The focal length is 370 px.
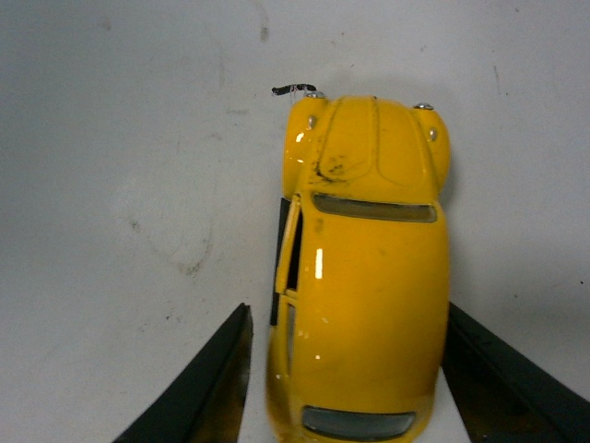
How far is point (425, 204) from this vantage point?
0.09 metres

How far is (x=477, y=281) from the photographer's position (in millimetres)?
122

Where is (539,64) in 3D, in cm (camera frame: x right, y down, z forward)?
(8.8, -5.9, 13.2)

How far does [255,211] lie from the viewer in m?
0.12

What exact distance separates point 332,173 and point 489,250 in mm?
68

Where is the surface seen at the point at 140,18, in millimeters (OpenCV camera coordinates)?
(-55, -73, 128)

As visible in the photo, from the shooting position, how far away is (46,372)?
0.11 metres

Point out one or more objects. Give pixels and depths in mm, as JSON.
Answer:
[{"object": "yellow beetle toy", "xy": [364, 278], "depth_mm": 78}]

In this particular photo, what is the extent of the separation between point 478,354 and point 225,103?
0.10m

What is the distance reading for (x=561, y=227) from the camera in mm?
125

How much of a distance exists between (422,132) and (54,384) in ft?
0.44

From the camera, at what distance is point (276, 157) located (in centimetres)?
12.4

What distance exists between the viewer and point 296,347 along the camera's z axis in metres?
0.08

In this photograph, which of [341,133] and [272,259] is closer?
[341,133]

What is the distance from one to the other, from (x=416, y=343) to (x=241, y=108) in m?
0.09

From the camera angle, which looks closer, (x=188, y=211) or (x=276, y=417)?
(x=276, y=417)

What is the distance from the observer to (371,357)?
0.08 metres

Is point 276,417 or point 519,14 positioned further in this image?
point 519,14
